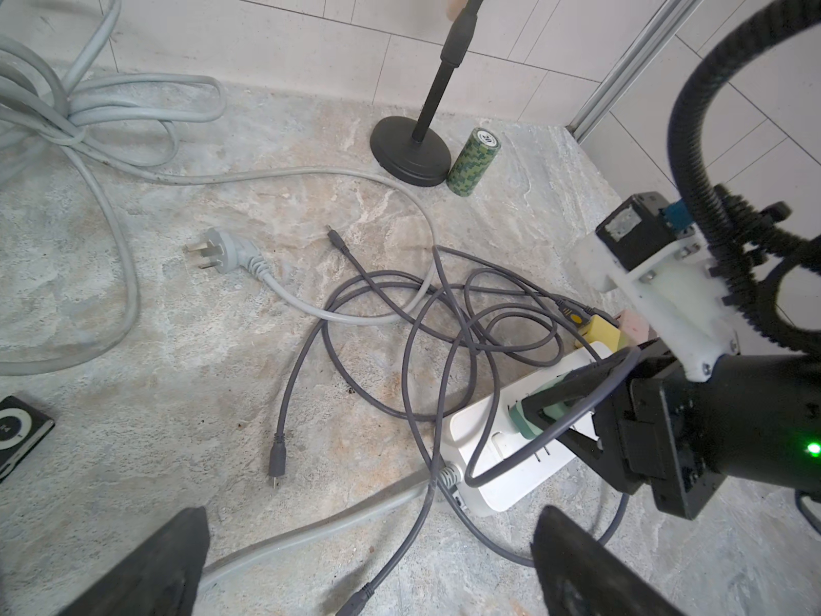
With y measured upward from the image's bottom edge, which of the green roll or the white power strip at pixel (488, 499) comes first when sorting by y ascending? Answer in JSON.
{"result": "the white power strip"}
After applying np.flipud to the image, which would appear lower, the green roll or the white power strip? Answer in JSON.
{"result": "the green roll"}
